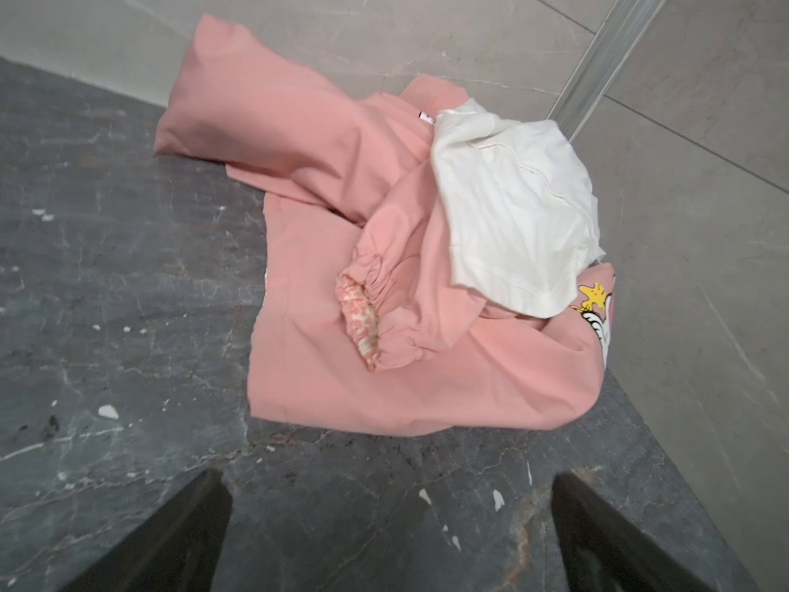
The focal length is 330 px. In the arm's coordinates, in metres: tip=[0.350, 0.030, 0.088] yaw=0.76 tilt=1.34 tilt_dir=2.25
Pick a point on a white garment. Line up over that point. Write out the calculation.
White garment: at (513, 181)
Going straight down, the gripper lands at: (323, 562)
Gap right in the image: about 0.096 m
Gap up in the image: about 0.211 m
Image right, in the arm's axes = (cos(yaw), sin(yaw)) = (cos(0.76), sin(0.76)) = (0.725, 0.689)
Image up, in the arm's axes = (-sin(yaw), cos(yaw)) = (-0.689, 0.725)
Move = gap right * image right + gap up * image up = 0.096 * (0.725, 0.689) + 0.211 * (-0.689, 0.725) = (-0.076, 0.219) m
Target = tip + move = (0.350, 0.030) + (-0.076, 0.219) = (0.274, 0.249) m
Distance to move = sqrt((-0.076)^2 + 0.219^2) = 0.232 m
Lined up before the move (within 0.02 m)? 0.232 >= 0.02, so no
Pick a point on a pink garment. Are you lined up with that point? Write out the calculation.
Pink garment: at (427, 360)
Going straight down, the gripper lands at: (323, 562)
Gap right in the image: about 0.040 m
Gap up in the image: about 0.082 m
Image right, in the arm's axes = (cos(yaw), sin(yaw)) = (cos(0.76), sin(0.76)) = (0.725, 0.689)
Image up, in the arm's axes = (-sin(yaw), cos(yaw)) = (-0.689, 0.725)
Move = gap right * image right + gap up * image up = 0.040 * (0.725, 0.689) + 0.082 * (-0.689, 0.725) = (-0.027, 0.087) m
Target = tip + move = (0.350, 0.030) + (-0.027, 0.087) = (0.323, 0.117) m
Distance to move = sqrt((-0.027)^2 + 0.087^2) = 0.091 m
Lined up (within 0.02 m)? 0.091 >= 0.02, so no
